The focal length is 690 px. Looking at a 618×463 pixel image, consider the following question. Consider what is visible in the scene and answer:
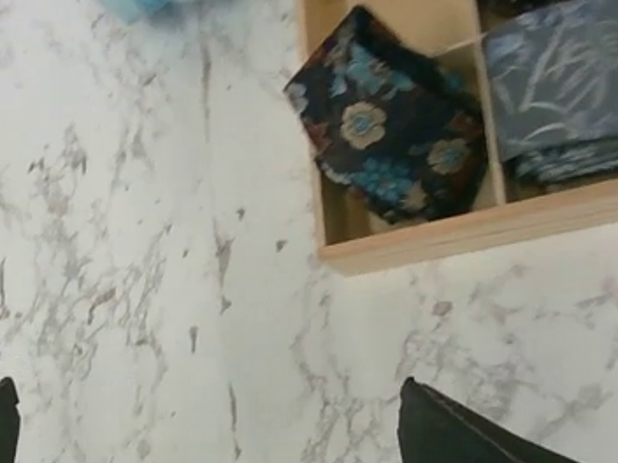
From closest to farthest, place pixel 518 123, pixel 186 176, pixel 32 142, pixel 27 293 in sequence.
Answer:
pixel 518 123 < pixel 186 176 < pixel 27 293 < pixel 32 142

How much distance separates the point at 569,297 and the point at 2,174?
21.13 inches

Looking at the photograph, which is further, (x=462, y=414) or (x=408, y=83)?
(x=408, y=83)

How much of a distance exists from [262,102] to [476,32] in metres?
0.180

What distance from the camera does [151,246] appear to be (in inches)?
21.99

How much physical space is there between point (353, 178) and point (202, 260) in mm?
172

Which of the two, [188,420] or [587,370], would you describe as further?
[188,420]

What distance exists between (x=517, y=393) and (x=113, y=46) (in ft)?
1.561

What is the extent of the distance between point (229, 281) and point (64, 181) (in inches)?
8.67

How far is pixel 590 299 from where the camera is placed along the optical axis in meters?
0.409

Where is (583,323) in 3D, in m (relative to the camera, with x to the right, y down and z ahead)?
(0.154, 0.053, 0.407)

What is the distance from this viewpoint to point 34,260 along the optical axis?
2.021ft

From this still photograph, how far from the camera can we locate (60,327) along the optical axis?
1.892 ft

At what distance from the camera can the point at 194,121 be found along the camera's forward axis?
580mm

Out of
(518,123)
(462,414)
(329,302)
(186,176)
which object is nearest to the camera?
(462,414)

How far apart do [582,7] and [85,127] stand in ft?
1.433

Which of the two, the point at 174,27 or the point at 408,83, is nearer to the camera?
the point at 408,83

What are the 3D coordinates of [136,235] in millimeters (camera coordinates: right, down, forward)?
(-146, 3, 570)

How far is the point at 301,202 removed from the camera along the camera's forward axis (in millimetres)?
511

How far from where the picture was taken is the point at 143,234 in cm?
56.6

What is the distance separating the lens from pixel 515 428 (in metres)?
0.403

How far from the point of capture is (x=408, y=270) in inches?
18.08

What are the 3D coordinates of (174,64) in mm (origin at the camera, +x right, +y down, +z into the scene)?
(-119, -147, 610)
